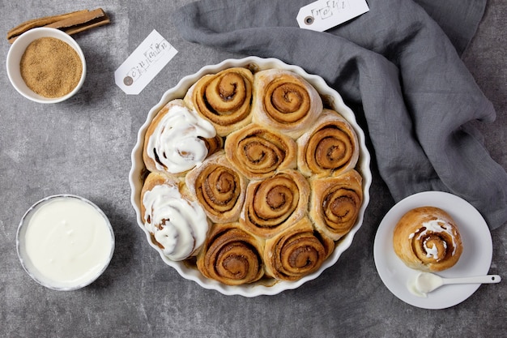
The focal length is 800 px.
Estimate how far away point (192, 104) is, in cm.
90.8
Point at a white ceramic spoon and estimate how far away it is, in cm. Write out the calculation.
Position in the image: (439, 281)
Endpoints: (415, 283), (500, 278)
Size in the image = √((500 - 415)² + (283 - 278)²) = 85 px
Real size ≈ 10.3 cm
Depth = focal length · real size / size in the image = 800 · 10.3 / 85 = 96.9 cm
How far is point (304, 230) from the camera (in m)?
0.90
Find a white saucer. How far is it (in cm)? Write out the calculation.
Position in the image: (462, 268)
Endpoints: (378, 273), (488, 229)
Size in the image = √((488 - 378)² + (273 - 229)²) = 118 px
Real size ≈ 14.3 cm
Depth = focal length · real size / size in the image = 800 · 14.3 / 118 = 96.9 cm
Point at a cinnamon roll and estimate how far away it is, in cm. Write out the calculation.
Position in the image: (172, 217)
Endpoints: (150, 173), (192, 255)
Size in the image = √((192 - 150)² + (255 - 173)²) = 92 px
Real size ≈ 10.3 cm
Depth = focal length · real size / size in the image = 800 · 10.3 / 92 = 89.6 cm
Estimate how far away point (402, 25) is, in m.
0.95
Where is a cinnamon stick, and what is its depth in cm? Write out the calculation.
Position in the image: (64, 23)
Endpoints: (9, 31), (108, 16)
Size in the image = √((108 - 9)² + (31 - 16)²) = 100 px
Real size ≈ 12.8 cm
Depth = focal length · real size / size in the image = 800 · 12.8 / 100 = 102.4 cm
